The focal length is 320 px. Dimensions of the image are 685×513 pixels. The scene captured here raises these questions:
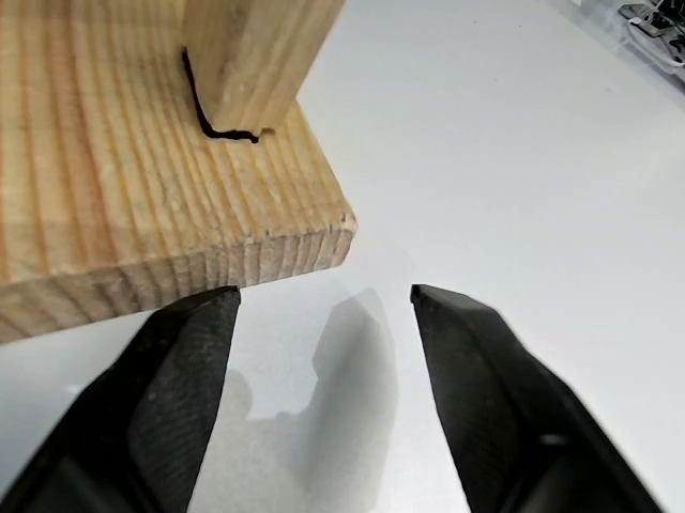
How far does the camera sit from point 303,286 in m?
0.12

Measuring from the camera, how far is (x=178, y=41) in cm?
12.5

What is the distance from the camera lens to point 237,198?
0.10 meters

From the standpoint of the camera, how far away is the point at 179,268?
0.09 meters

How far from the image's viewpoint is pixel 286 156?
116 millimetres

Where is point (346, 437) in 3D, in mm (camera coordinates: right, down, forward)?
(2, 50, 100)

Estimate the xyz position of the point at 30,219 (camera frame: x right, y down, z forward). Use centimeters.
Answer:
(-7.4, -1.3, 7.8)

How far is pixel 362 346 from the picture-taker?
116 millimetres

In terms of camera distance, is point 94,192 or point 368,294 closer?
point 94,192

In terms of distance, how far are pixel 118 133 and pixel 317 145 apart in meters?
0.06

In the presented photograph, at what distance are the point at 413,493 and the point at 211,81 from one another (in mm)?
137

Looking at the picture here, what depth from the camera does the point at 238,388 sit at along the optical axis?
0.10m

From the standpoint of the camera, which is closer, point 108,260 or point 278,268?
point 108,260

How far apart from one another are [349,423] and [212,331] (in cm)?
5.3

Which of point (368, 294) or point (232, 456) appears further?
point (368, 294)

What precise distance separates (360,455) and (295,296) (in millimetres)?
55

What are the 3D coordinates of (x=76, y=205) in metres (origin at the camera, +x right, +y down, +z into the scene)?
(-0.067, -0.018, 0.083)

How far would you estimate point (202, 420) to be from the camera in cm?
7.5

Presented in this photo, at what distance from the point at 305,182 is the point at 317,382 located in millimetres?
68

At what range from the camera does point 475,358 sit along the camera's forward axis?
0.07 meters
